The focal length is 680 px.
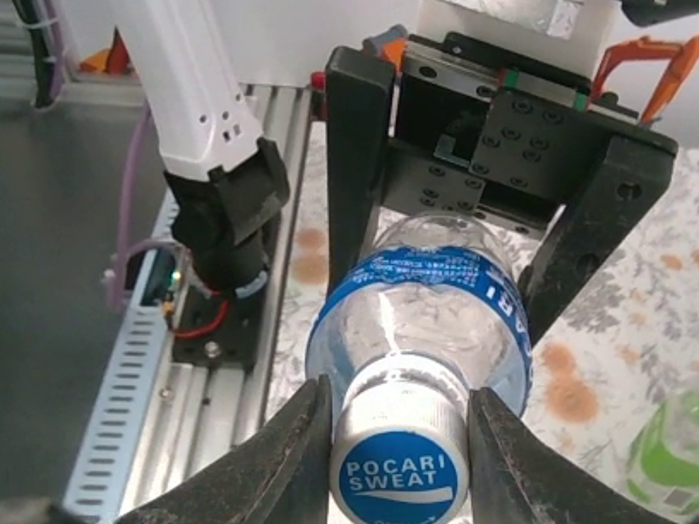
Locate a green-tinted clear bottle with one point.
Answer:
(682, 451)

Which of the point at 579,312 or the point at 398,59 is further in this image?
the point at 398,59

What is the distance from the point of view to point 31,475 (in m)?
0.508

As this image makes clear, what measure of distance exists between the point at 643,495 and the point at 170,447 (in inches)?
14.03

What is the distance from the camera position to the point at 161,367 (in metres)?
0.575

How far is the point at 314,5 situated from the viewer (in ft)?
2.563

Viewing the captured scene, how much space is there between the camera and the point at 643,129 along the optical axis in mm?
206

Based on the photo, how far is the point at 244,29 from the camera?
81.0 cm

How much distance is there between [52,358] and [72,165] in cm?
25.4

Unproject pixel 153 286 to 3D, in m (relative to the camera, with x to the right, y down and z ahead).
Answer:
(-0.178, 0.024, 0.635)

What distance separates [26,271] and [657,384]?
0.579 metres

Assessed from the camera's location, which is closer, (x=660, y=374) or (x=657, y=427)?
(x=657, y=427)

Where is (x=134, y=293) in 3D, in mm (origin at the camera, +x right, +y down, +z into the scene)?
(-194, 30, 630)

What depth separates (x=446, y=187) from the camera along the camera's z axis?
0.269 metres

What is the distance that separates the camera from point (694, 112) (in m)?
0.840

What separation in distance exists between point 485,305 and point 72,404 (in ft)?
1.529

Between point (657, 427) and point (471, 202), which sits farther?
point (657, 427)

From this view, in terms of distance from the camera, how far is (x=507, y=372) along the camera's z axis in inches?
6.81
